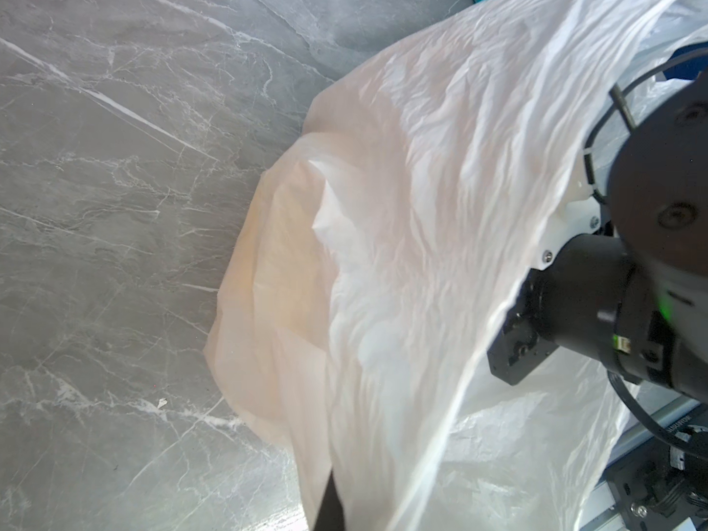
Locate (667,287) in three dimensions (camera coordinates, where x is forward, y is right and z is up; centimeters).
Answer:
(7.9, 7.7, -0.5)

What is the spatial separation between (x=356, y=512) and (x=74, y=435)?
0.286m

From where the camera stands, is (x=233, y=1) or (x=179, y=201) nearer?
(x=179, y=201)

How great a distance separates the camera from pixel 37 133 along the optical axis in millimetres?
292

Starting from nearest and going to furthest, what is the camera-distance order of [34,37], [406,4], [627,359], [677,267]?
[677,267] → [627,359] → [34,37] → [406,4]

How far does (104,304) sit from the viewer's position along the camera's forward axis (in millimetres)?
272

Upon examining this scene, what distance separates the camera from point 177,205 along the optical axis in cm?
30.0

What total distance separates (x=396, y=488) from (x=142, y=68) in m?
0.398

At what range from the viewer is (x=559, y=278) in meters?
0.158

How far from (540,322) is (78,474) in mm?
332

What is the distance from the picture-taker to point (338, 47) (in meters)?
0.369

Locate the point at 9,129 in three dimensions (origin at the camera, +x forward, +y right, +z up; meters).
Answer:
(0.288, -0.296, 0.110)

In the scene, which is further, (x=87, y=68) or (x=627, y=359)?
(x=87, y=68)

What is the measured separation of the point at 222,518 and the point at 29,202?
28.9 centimetres

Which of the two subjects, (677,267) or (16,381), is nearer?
(677,267)

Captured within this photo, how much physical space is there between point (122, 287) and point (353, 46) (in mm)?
328

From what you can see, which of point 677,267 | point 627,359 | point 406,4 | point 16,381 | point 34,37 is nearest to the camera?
point 677,267

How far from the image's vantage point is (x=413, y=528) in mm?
67

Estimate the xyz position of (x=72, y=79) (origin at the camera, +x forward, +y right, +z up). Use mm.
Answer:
(308, -258, 160)

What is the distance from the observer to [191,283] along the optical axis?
28.8cm

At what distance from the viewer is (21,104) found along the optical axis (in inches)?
11.60

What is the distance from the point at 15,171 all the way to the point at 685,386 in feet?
1.494

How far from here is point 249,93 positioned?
0.338 m
